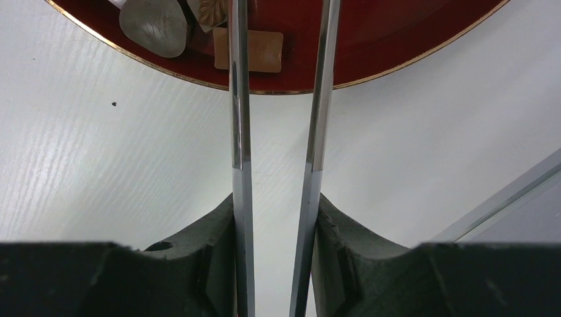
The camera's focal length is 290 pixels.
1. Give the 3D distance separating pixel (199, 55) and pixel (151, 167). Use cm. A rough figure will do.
10 centimetres
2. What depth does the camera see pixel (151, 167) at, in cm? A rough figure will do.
21 centimetres
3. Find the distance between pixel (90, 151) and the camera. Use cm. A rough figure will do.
21 centimetres
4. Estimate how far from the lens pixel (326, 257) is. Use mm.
85 millimetres
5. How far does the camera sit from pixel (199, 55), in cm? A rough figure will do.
16 centimetres
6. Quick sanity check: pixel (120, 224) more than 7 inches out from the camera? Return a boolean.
true
